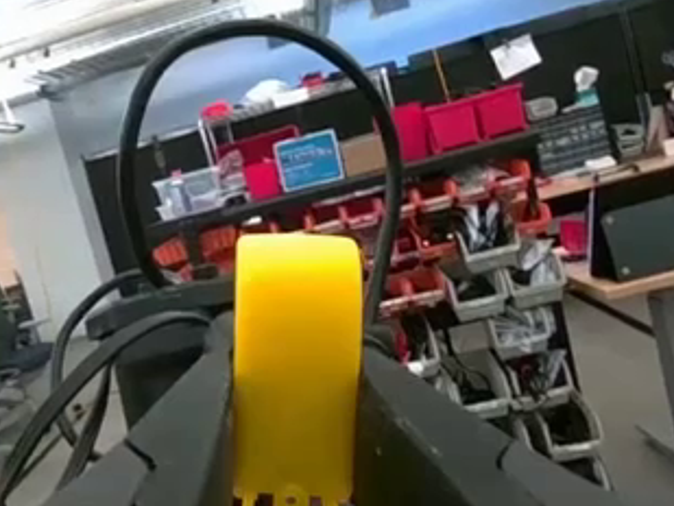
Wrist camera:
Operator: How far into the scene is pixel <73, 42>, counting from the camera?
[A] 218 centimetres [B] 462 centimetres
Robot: B
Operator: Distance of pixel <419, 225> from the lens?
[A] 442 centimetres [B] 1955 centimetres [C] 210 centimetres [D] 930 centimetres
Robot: C
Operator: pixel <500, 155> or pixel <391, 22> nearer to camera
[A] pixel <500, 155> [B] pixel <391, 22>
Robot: A
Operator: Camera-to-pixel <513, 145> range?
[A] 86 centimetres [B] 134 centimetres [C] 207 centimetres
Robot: C
